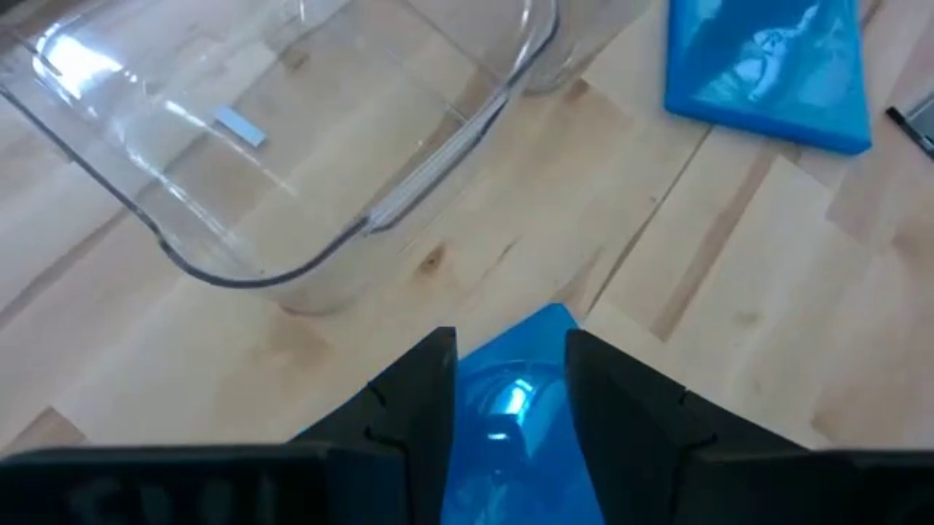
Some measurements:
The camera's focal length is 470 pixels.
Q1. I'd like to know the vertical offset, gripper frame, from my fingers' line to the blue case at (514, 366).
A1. Down by 74 millimeters

